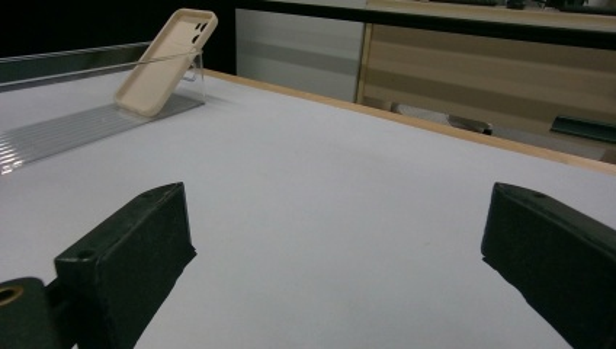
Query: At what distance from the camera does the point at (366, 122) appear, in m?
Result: 0.426
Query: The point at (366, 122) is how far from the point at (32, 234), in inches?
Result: 14.1
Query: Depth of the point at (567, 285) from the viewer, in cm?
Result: 7.0
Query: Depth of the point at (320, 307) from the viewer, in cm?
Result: 18.1
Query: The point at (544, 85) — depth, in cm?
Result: 115.9
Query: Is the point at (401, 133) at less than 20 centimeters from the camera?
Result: No.
